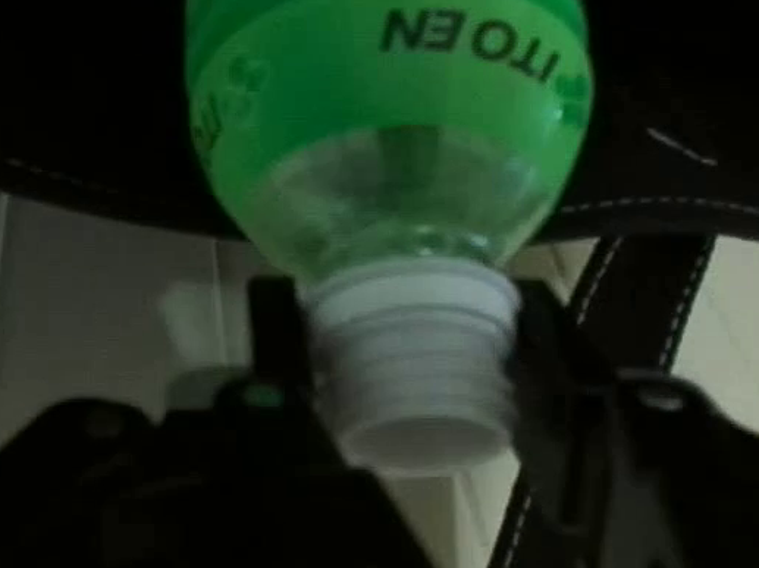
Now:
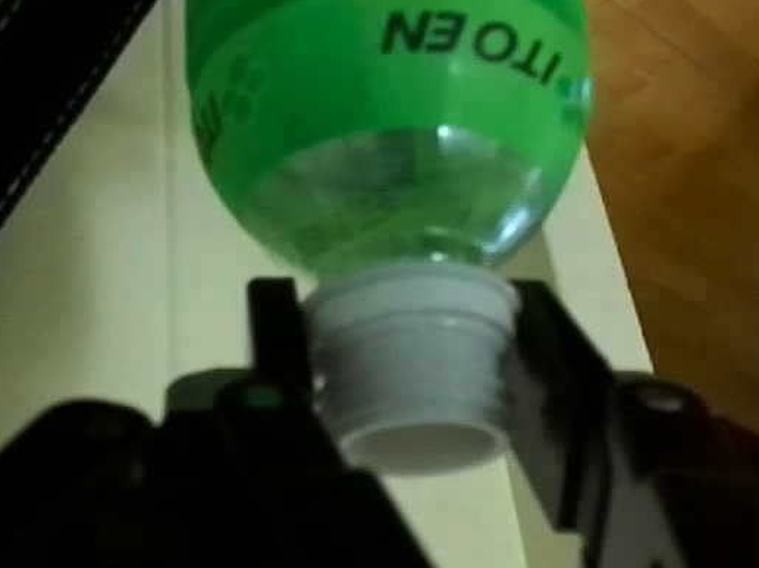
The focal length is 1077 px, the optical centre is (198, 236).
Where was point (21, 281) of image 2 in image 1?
out of view
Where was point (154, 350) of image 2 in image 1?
out of view
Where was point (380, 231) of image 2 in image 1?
moved
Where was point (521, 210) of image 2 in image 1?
moved
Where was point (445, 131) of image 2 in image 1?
moved
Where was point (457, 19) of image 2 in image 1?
moved
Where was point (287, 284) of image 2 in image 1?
on the gripper
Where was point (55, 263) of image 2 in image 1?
out of view
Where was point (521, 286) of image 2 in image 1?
on the gripper
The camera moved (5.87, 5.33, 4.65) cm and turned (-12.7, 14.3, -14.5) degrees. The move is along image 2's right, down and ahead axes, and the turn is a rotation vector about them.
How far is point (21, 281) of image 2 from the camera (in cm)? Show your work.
Match in image 1: out of view, so can't triangulate
Depth ≈ 33.1 cm
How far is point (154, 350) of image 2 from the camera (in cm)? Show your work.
Match in image 1: out of view, so can't triangulate
Depth ≈ 35.2 cm
